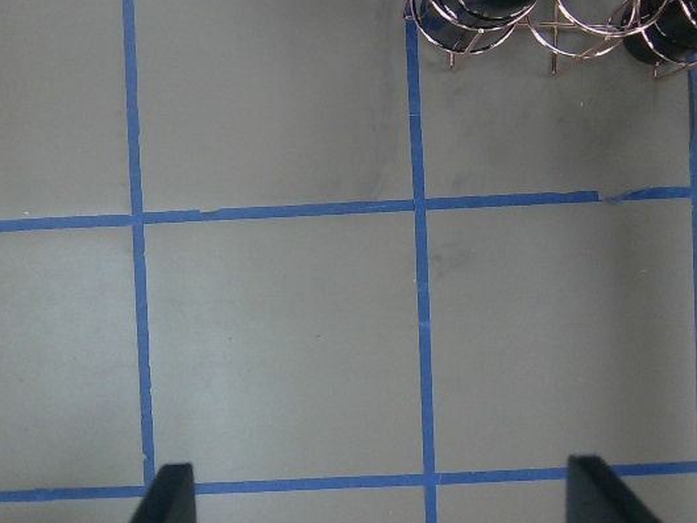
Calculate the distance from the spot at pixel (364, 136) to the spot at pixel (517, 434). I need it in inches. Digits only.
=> 11.5
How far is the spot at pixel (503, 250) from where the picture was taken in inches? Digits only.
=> 21.1
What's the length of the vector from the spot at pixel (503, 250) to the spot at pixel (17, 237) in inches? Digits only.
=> 16.7
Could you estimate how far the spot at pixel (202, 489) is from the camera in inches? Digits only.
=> 21.4
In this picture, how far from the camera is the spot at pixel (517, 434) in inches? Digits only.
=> 21.4
